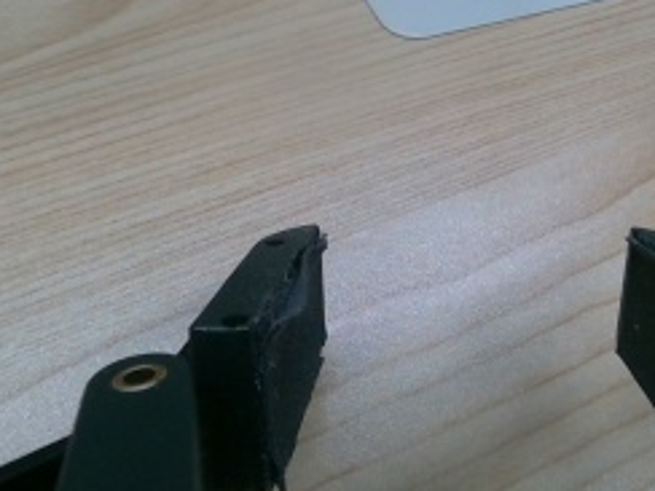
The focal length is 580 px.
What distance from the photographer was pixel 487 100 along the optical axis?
0.499ft

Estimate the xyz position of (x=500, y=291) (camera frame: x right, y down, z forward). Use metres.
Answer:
(0.038, 0.010, 0.123)

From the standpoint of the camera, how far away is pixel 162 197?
0.134 metres

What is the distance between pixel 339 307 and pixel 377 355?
1.3cm

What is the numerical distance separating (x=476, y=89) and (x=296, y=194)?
0.194 feet

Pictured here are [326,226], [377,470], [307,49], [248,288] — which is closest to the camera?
[248,288]

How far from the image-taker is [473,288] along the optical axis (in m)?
0.123

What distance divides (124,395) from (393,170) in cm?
8.8

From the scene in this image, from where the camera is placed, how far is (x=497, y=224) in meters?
0.132

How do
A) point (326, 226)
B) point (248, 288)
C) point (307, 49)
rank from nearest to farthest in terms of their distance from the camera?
point (248, 288) < point (326, 226) < point (307, 49)

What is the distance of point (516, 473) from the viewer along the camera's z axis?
10.4 centimetres

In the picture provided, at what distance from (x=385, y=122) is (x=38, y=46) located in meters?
0.088

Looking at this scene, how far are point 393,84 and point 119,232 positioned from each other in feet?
0.251

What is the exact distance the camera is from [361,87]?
15.3 cm

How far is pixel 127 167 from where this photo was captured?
0.451ft

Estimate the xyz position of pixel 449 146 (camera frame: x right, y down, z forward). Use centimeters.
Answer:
(3.1, -2.5, 14.3)

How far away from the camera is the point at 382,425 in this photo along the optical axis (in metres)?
0.109

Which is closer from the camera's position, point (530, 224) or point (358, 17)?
point (530, 224)

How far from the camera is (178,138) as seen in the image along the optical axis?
143mm

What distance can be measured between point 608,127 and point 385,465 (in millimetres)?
107

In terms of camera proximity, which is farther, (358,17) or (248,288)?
(358,17)

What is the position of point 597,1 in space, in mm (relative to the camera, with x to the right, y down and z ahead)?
(87, -79, 176)

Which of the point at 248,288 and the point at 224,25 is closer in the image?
the point at 248,288
